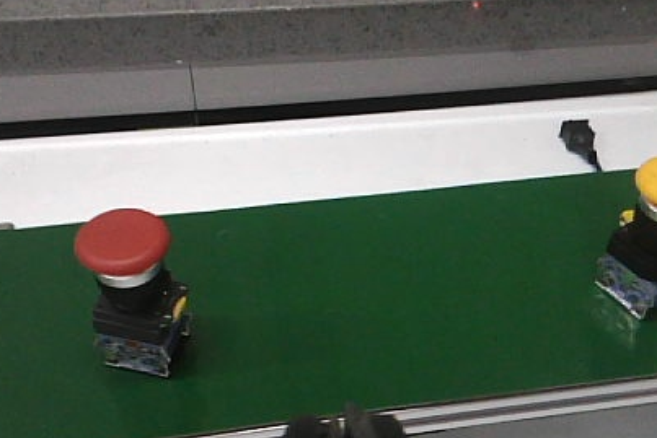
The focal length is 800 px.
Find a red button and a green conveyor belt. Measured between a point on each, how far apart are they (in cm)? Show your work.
Red button: at (121, 243), depth ≈ 32.6 cm
Green conveyor belt: at (450, 295), depth ≈ 41.2 cm
Gap in the image plane ≈ 14.8 cm
Depth gap = 41.2 − 32.6 = 8.6 cm
Straight-line distance = √(gap in the image plane² + depth gap²) = √(14.8² + 8.6²) = 17.1 cm
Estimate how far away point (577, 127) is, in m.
0.62
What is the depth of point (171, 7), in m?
0.55
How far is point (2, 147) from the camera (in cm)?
59.5
